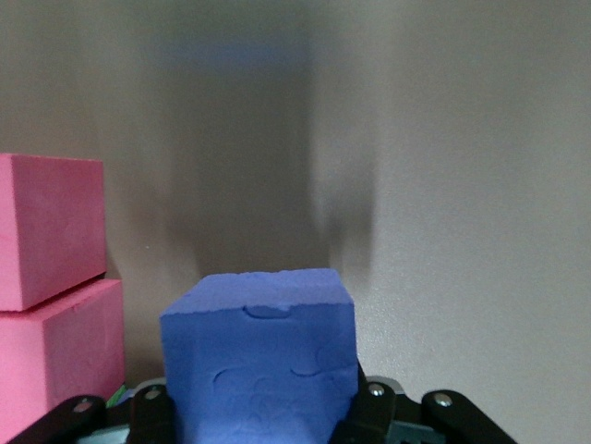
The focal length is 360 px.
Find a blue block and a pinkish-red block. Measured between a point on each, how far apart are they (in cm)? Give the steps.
Blue block: pixel (259, 344), depth ≈ 10.5 cm
Pinkish-red block: pixel (52, 198), depth ≈ 14.8 cm
Difference across the image ≈ 10.3 cm
Depth difference = 14.8 - 10.5 = 4.3 cm
Straight-line distance = √(difference across the image² + depth difference²) = √(10.3² + 4.3²) = 11.2 cm
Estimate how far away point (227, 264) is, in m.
0.192
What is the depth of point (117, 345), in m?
0.190
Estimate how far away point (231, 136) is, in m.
0.185
